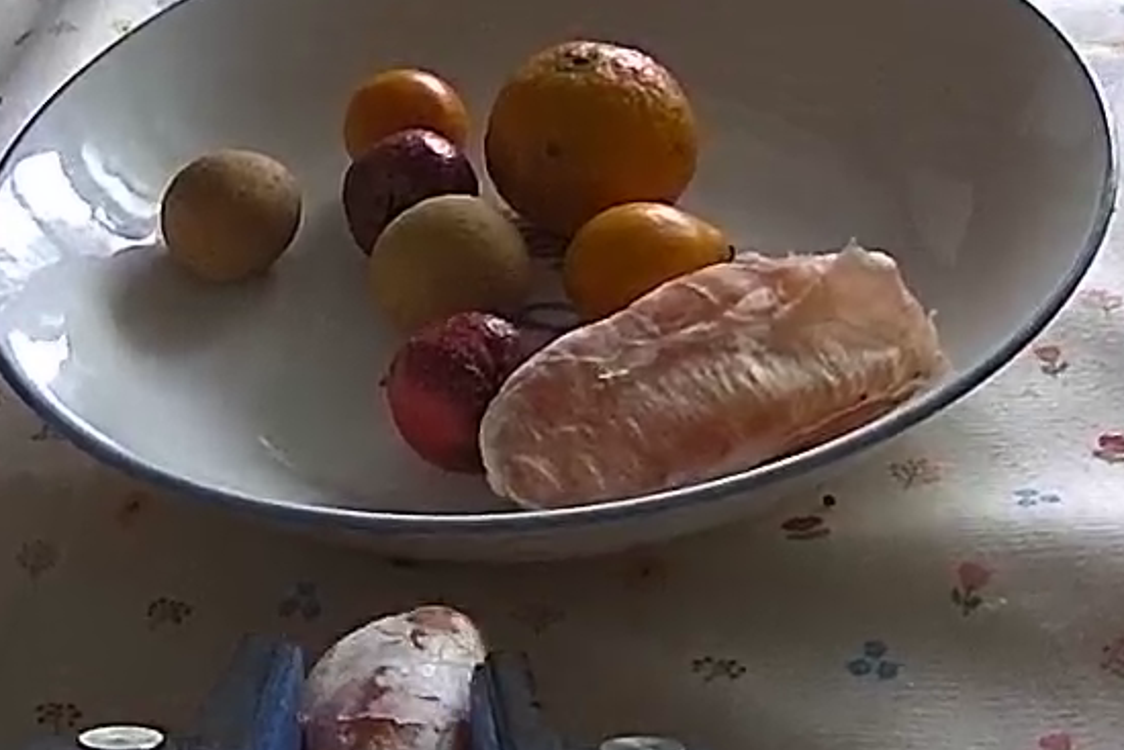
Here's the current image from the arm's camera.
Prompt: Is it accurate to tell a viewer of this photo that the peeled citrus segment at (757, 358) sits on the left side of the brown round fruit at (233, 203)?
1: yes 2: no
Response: 2

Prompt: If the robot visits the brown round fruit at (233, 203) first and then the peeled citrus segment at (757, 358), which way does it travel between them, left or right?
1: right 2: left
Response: 1

